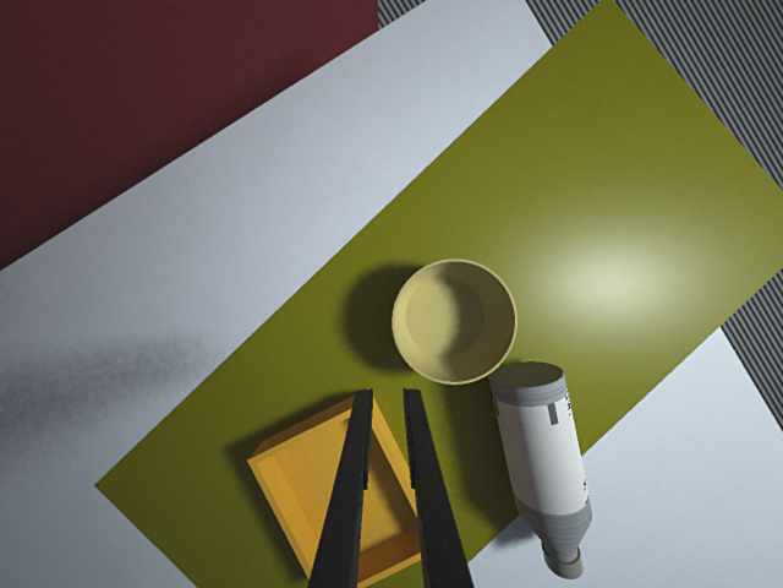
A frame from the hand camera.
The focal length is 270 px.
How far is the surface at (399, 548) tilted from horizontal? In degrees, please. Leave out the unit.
90
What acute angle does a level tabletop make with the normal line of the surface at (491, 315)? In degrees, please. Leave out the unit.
29
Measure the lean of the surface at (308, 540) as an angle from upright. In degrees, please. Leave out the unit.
1
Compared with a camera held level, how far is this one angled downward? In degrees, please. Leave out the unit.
89
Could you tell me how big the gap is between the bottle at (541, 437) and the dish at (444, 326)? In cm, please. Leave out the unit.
1.3
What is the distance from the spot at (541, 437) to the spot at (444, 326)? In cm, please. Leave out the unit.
11.4
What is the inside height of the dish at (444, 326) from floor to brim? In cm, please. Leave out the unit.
3.9
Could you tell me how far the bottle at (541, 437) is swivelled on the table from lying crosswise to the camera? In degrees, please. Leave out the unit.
78
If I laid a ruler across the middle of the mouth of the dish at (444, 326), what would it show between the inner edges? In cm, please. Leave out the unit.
9.8
